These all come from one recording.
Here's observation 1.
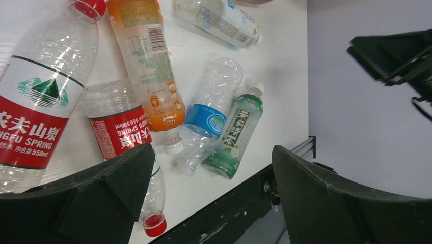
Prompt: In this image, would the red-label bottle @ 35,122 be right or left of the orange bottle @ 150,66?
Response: left

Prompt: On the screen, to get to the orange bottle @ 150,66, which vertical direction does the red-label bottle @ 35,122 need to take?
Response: up

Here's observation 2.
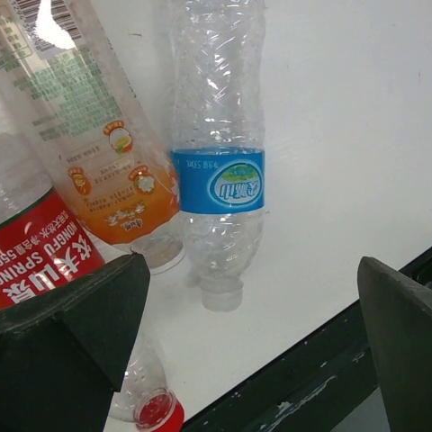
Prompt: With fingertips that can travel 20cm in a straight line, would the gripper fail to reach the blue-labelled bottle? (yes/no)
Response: no

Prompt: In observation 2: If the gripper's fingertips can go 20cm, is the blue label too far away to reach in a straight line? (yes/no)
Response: no

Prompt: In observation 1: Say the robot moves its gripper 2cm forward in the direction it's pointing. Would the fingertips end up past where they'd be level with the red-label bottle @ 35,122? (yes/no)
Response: no

